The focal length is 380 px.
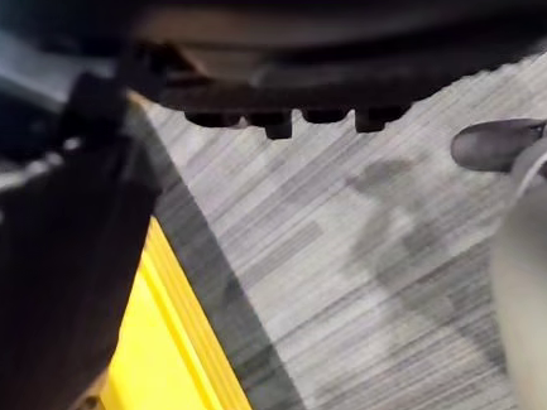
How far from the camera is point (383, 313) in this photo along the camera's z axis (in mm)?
643

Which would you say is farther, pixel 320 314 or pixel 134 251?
pixel 320 314

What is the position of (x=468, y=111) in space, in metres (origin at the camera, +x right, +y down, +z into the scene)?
(0.292, -0.140, 0.580)

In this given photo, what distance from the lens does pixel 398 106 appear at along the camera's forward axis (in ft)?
0.32

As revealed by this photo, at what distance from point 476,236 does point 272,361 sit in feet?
1.38

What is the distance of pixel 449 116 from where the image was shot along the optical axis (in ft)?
1.93

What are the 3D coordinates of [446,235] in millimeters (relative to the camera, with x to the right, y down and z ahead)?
(265, 47, 599)

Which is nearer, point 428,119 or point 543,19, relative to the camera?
point 543,19

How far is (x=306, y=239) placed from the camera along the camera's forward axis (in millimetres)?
692

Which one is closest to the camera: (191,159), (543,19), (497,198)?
(543,19)

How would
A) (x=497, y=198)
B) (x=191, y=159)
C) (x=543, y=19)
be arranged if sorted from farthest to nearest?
1. (x=191, y=159)
2. (x=497, y=198)
3. (x=543, y=19)

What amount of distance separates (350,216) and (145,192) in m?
0.62

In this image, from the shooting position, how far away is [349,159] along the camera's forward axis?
0.65 m

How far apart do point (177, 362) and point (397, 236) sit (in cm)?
39.0

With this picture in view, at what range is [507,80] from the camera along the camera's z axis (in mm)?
558

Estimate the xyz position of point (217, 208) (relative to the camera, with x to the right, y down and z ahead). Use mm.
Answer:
(-111, 9, 766)

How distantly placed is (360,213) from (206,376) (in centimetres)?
34.8

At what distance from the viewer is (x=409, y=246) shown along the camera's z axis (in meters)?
0.62

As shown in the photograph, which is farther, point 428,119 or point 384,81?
point 428,119

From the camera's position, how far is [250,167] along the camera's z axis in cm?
73.3

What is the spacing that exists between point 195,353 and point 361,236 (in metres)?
0.32

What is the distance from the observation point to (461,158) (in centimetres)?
56.2

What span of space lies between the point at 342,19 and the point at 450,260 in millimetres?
618
